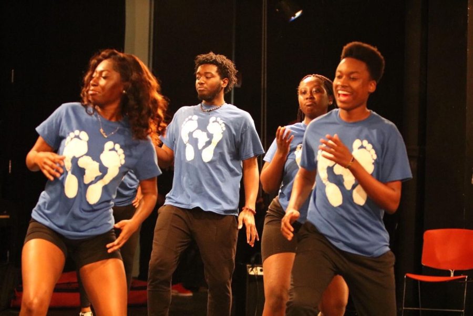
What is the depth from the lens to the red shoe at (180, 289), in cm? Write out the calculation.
Edges: (171, 290), (192, 292)
True size across the view ≈ 23.4 cm
Size in the image = √((192 − 171)² + (292 − 290)²) = 21 px
Focal length ≈ 630 px
Distance = focal length × true size / size in the image = 630 × 23.4 / 21 = 702.0 cm
